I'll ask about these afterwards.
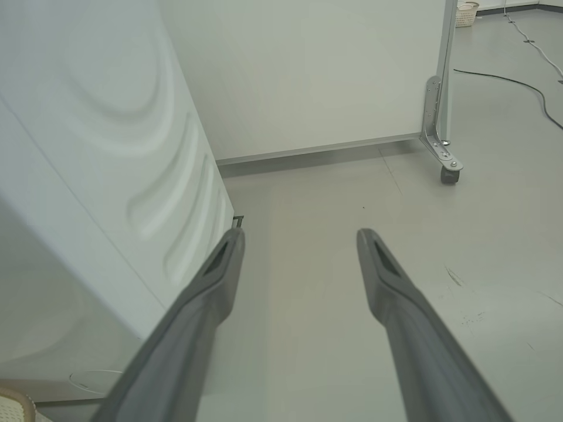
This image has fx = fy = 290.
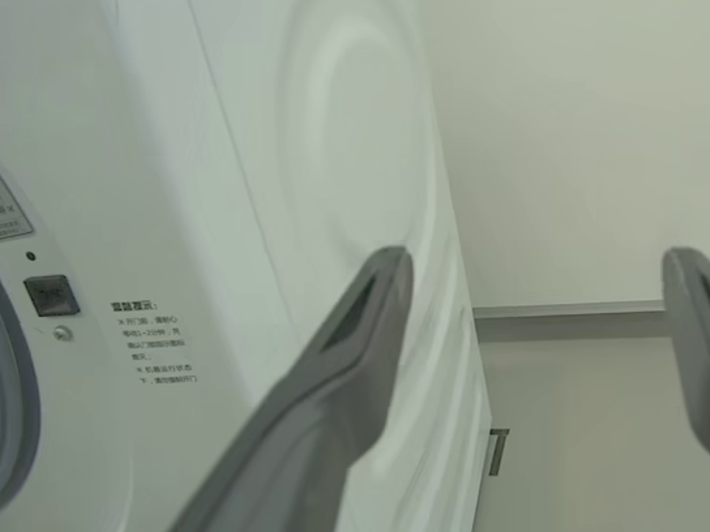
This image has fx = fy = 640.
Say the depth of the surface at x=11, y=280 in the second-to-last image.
I'd say 24.9 cm.
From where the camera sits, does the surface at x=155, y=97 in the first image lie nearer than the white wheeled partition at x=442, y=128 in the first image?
Yep.
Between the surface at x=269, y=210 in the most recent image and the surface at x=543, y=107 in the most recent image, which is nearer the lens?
Pretty sure it's the surface at x=269, y=210 in the most recent image.
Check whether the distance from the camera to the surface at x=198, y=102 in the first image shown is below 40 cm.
Nope.
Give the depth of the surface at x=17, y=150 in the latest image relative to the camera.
Somewhere near 30.5 cm.
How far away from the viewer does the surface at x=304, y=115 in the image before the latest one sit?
I'd say 83.2 cm.
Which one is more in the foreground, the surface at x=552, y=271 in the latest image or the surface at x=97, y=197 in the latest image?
The surface at x=97, y=197 in the latest image is the nearer one.
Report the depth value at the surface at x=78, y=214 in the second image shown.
About 30.9 cm from the camera.
